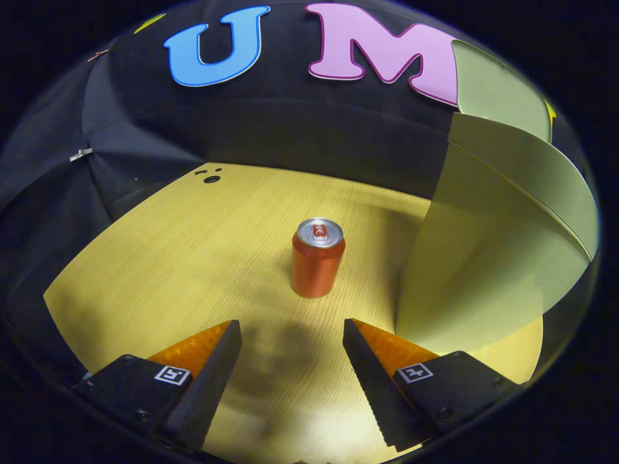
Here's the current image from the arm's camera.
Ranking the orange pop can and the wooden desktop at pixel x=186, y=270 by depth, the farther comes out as the wooden desktop.
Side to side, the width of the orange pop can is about six centimetres.
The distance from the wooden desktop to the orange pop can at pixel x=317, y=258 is twenty-three centimetres.
